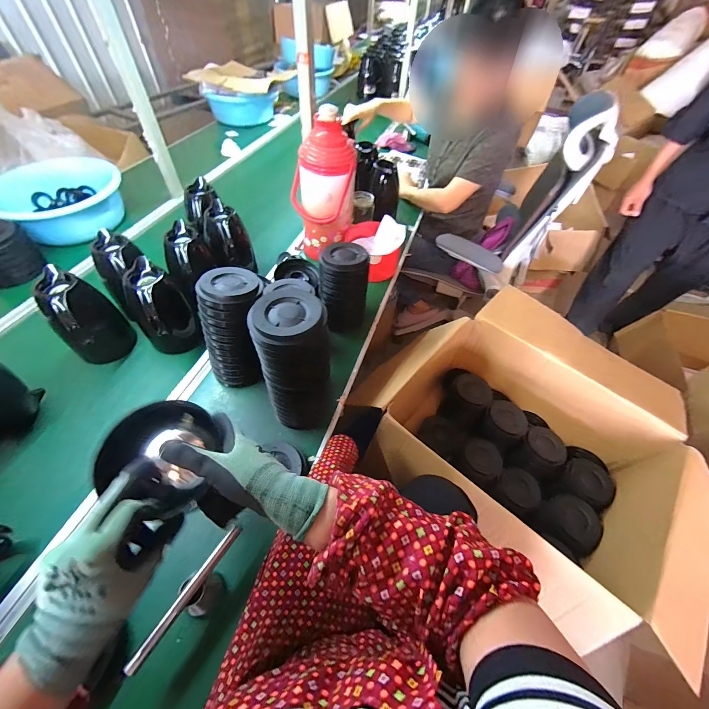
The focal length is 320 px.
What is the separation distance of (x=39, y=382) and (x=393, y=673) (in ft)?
3.035

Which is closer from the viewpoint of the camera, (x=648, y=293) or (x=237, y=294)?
(x=237, y=294)

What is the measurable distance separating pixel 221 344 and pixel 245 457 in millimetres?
398

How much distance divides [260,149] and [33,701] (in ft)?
5.858

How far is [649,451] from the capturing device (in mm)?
828

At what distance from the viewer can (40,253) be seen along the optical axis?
93.8cm

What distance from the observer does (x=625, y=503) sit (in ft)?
2.661

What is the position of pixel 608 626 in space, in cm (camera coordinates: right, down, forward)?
(45.4, 48.5, 56.3)

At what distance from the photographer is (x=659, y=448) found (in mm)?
795

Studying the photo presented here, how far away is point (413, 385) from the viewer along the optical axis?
3.614 ft

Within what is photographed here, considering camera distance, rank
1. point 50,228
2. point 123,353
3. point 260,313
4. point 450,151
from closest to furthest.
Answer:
point 260,313 → point 123,353 → point 50,228 → point 450,151

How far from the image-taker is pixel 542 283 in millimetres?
2024

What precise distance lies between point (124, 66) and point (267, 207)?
1.761ft

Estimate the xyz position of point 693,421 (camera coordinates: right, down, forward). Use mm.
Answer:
(1124, 223, 1043)

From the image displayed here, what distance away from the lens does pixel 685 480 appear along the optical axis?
69.8 cm

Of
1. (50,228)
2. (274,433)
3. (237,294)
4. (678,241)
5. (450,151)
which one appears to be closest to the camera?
(237,294)

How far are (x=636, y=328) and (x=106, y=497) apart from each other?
2.187 m

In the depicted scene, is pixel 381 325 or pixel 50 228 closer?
pixel 50 228

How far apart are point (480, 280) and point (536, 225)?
0.921ft

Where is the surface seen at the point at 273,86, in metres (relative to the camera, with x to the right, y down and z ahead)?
(-0.422, -1.398, 1.641)

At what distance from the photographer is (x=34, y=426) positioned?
67.4cm

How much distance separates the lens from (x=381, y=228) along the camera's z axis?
99.3 cm

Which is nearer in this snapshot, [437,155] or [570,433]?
[570,433]
